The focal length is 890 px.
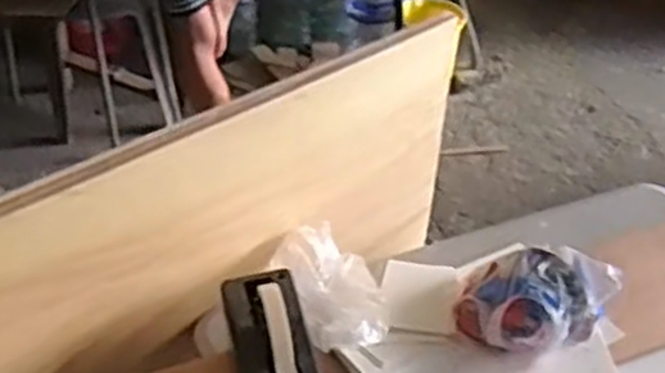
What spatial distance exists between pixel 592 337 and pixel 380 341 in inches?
9.86

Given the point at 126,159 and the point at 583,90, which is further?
the point at 583,90

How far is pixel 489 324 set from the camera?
0.982 metres

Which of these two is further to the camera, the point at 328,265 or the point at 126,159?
the point at 328,265

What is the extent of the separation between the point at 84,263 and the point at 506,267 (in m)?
0.449

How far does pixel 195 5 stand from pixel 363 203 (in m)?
1.109

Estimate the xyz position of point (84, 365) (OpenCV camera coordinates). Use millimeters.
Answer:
(-261, 191, 984)

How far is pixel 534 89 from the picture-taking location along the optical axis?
9.193ft

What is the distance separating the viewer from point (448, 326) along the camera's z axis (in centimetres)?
100.1

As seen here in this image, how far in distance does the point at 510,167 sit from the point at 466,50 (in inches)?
20.61

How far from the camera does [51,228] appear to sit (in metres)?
0.856

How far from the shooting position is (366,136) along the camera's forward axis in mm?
1112

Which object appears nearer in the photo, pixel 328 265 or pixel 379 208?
pixel 328 265

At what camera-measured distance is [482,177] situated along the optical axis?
2.468m

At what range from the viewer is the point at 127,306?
98.1 centimetres

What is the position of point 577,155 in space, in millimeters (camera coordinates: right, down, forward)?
(707, -90, 2533)

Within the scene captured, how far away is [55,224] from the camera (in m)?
0.857

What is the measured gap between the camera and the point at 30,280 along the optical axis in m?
0.869

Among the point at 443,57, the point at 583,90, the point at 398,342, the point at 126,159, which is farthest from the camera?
the point at 583,90

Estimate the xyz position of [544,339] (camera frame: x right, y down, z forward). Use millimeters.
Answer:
(233, 168, 962)

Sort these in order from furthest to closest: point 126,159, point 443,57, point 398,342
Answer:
point 443,57
point 398,342
point 126,159

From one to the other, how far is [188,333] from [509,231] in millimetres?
433

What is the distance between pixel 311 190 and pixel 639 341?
43.1 centimetres
